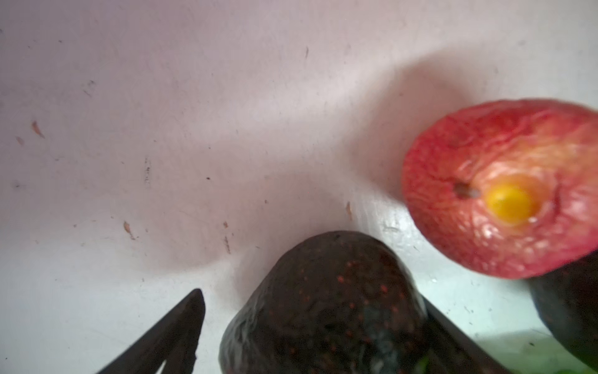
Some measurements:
If the red apple at (501, 168) and the dark avocado at (364, 314) swapped places, on which side of the red apple at (501, 168) would the dark avocado at (364, 314) then be in the image, right or left?
Right

If this photo were rotated 90 degrees counterclockwise, would the dark avocado at (364, 314) be below or above the red apple at (501, 168)?
Below

